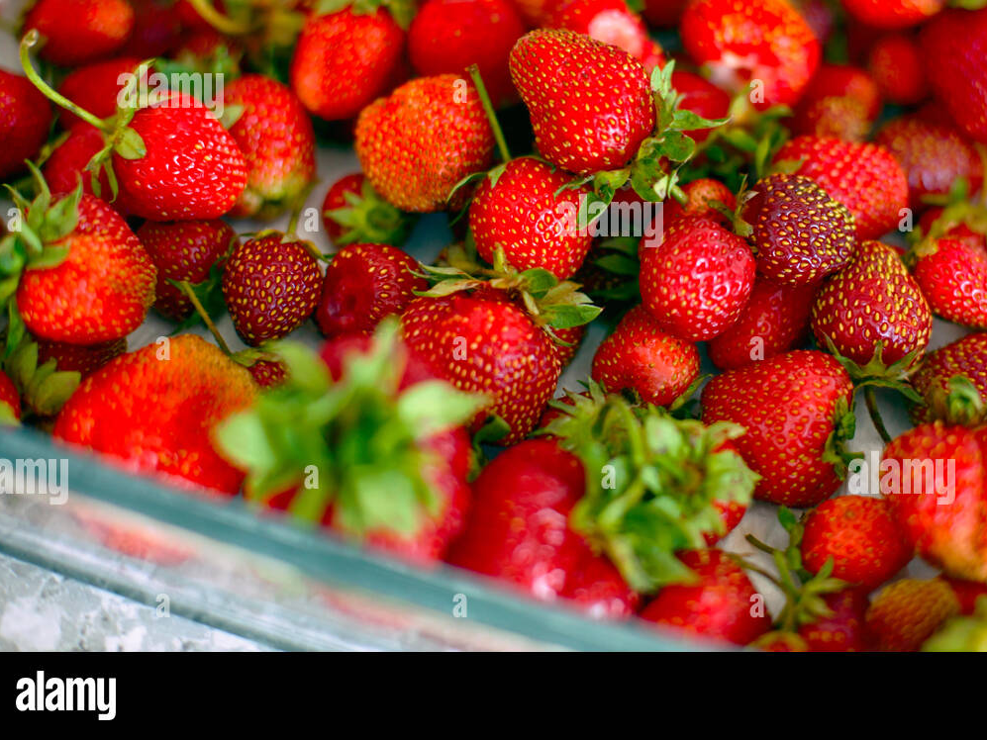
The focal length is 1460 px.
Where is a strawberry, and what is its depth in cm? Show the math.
Position in the image: (360, 448)
Edges: (247, 410), (468, 490)
Size in the image = √((468 - 247)² + (490 - 410)²) = 235 px
Physical size ≈ 3.2 cm
Distance from the camera = focal length × physical size / size in the image = 1460 × 3.2 / 235 = 19.9 cm
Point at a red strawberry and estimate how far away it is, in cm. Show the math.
Position in the image: (162, 411)
Edges: (56, 418), (254, 398)
Size in the image = √((254 - 56)² + (418 - 398)²) = 199 px
Physical size ≈ 3.1 cm
Distance from the camera = focal length × physical size / size in the image = 1460 × 3.1 / 199 = 22.7 cm
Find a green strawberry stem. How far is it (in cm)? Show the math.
Position in the image: (489, 112)
Edges: (471, 64), (508, 161)
Size in the image = √((508 - 471)² + (161 - 64)²) = 104 px
Physical size ≈ 1.8 cm
Distance from the camera = focal length × physical size / size in the image = 1460 × 1.8 / 104 = 25.3 cm
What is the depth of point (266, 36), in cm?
29.0
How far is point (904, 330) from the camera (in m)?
0.249
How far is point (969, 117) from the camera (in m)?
0.288
